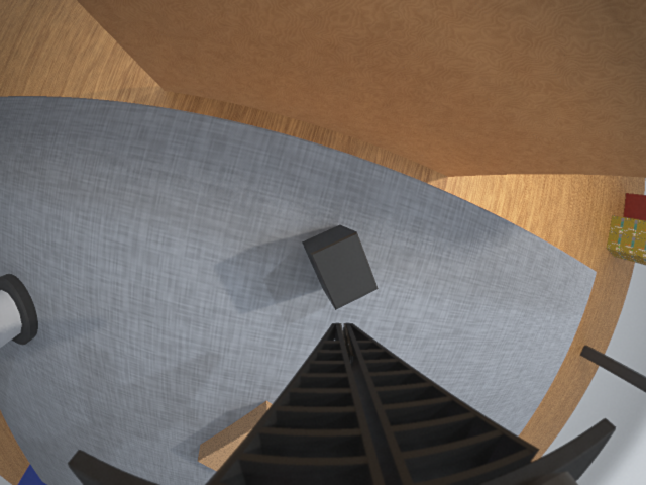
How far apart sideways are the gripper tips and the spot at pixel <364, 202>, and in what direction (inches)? 1.3 in right
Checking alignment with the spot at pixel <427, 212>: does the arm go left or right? Right
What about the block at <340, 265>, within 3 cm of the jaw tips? No
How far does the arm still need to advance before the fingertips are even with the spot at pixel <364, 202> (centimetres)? 12.8 cm
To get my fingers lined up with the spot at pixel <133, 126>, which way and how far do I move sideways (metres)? 0.178 m left
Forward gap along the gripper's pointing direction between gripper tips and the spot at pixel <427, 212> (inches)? 5.5 in
